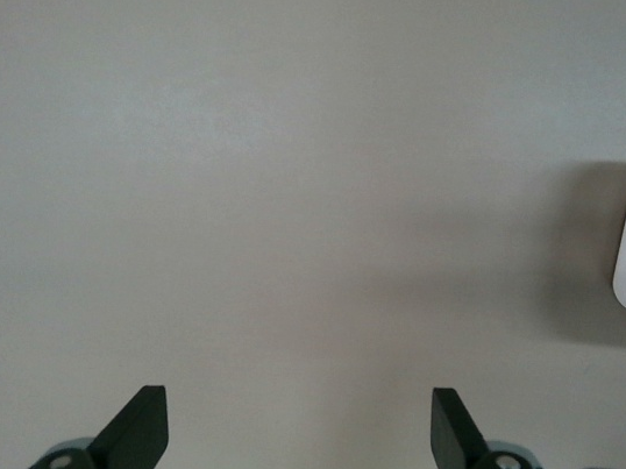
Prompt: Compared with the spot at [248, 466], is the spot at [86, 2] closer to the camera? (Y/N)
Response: Y.

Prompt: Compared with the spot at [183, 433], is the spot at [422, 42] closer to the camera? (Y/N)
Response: Y.

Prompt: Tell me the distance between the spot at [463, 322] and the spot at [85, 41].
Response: Just about 639 millimetres.

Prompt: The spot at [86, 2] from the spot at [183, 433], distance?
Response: Roughly 617 millimetres in a straight line.

